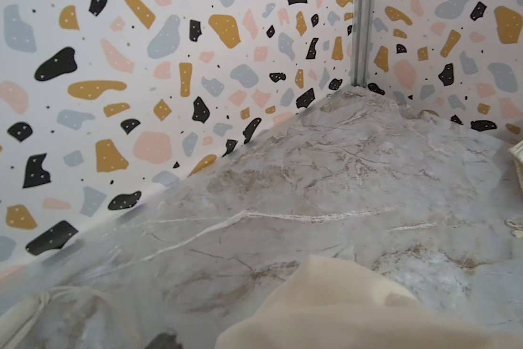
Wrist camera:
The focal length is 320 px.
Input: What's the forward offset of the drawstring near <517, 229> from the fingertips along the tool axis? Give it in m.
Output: 0.265 metres
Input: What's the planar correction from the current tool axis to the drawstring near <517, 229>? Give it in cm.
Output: right 28.3 centimetres, down 16.4 centimetres
